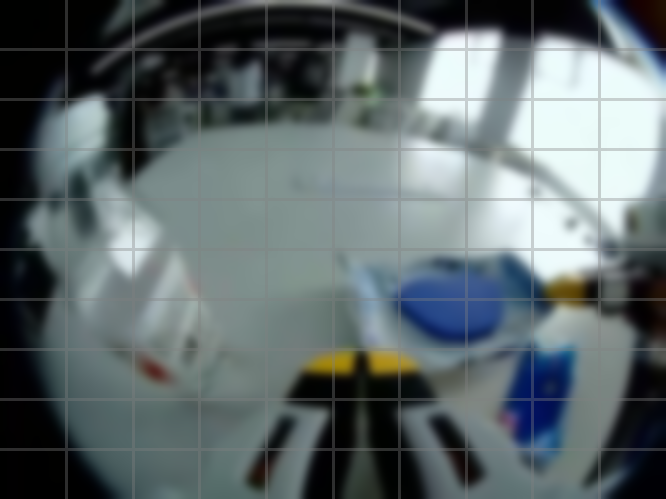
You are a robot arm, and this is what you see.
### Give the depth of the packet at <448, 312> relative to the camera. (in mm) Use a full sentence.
The estimated depth of the packet at <448, 312> from the camera is 149 millimetres.

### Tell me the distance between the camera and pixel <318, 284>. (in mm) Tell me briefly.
Judging by eye, pixel <318, 284> is 209 millimetres from the camera.

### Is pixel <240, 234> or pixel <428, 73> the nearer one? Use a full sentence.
Comparing pixel <240, 234> with pixel <428, 73>, the nearer to the camera is pixel <240, 234>.

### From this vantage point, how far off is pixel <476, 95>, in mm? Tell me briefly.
Judging by eye, pixel <476, 95> is 2071 millimetres from the camera.

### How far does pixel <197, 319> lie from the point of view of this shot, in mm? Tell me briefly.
The camera is separated from pixel <197, 319> by 86 millimetres.

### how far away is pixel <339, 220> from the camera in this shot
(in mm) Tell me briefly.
Pixel <339, 220> appears at a camera distance of 292 millimetres.

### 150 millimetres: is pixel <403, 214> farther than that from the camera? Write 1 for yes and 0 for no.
1

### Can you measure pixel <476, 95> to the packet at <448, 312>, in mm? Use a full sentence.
The actual distance between pixel <476, 95> and the packet at <448, 312> is close to 3514 millimetres.

